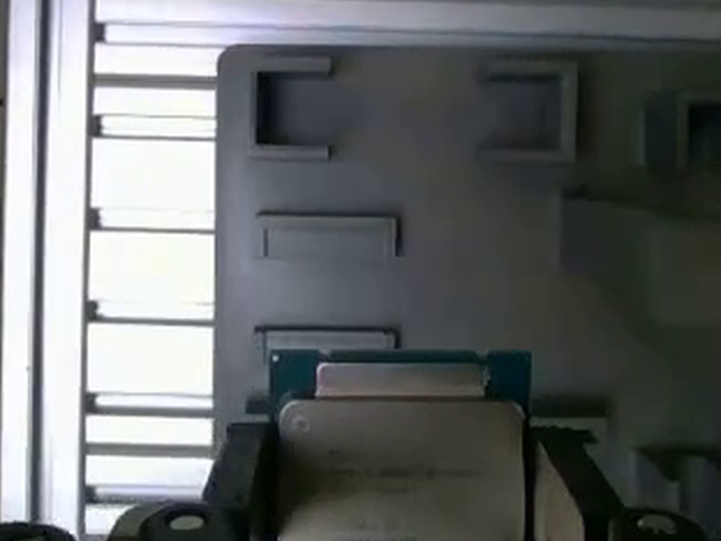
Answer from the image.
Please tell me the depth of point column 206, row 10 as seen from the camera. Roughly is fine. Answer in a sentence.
The depth is 38 centimeters.
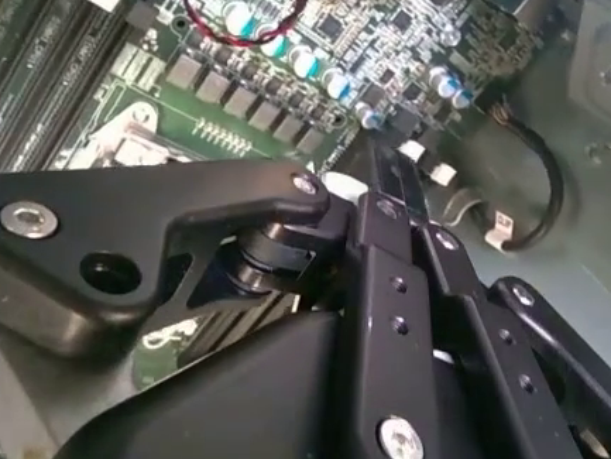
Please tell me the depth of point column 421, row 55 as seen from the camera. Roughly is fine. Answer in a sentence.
The depth is 20 centimeters.
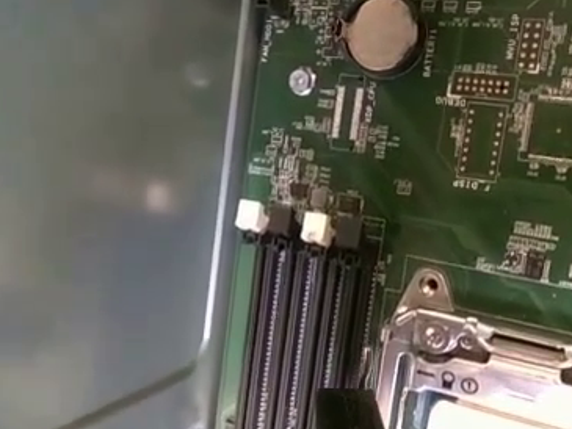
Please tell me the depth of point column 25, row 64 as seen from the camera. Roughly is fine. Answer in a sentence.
The depth is 12 centimeters.
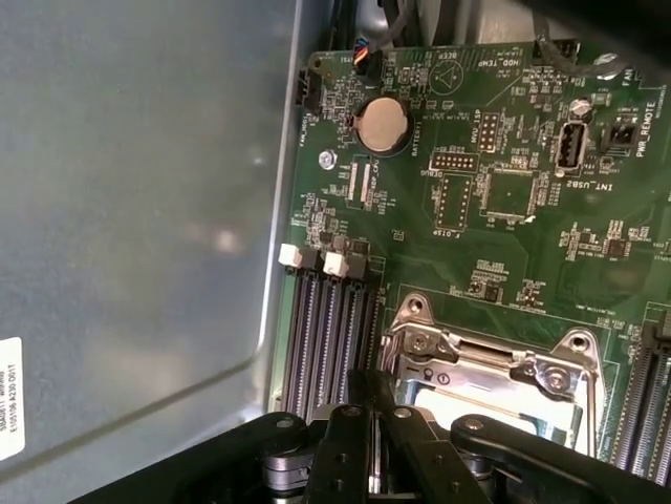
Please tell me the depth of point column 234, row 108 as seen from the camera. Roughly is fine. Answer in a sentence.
The depth is 15 centimeters.
